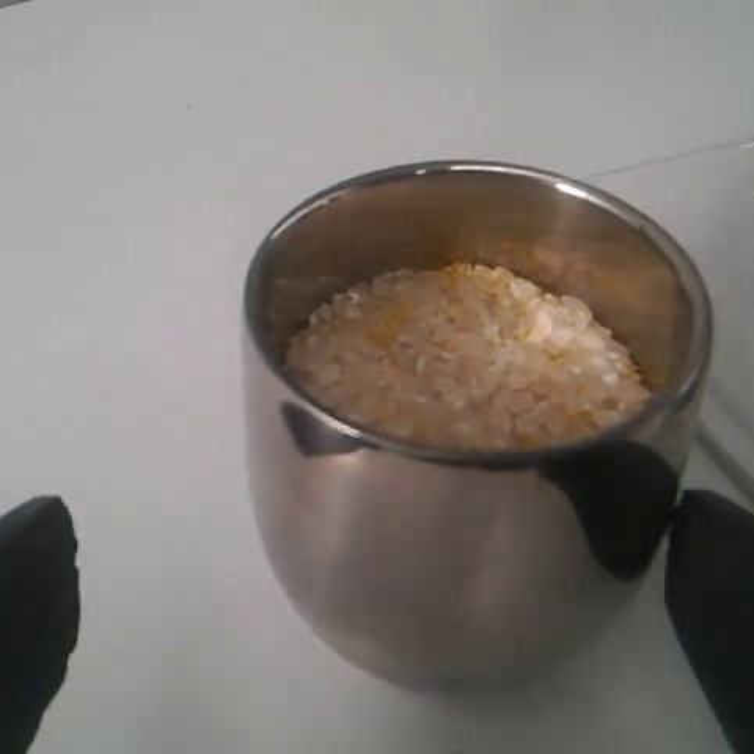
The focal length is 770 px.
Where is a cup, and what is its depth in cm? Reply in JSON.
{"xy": [379, 520], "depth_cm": 10.5}
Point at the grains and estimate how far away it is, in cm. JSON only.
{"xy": [465, 354], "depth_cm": 13.3}
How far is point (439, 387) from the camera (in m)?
0.13
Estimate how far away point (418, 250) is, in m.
0.15
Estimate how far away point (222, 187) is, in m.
0.28
